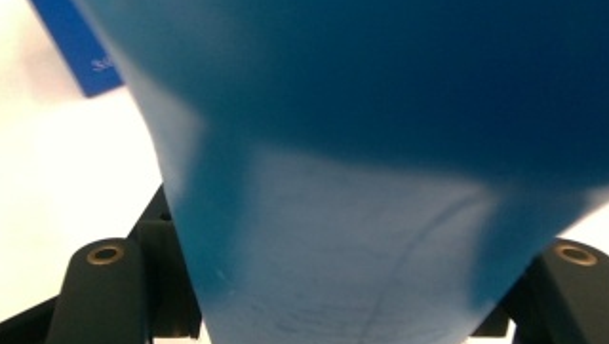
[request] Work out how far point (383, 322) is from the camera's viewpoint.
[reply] 68 millimeters
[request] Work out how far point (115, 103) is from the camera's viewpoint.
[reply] 352 millimeters
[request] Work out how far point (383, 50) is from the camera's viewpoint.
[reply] 36 millimeters
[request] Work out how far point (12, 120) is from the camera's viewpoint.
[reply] 339 millimeters
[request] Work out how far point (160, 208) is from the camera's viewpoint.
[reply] 88 millimeters
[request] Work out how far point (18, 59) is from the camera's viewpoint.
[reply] 382 millimeters
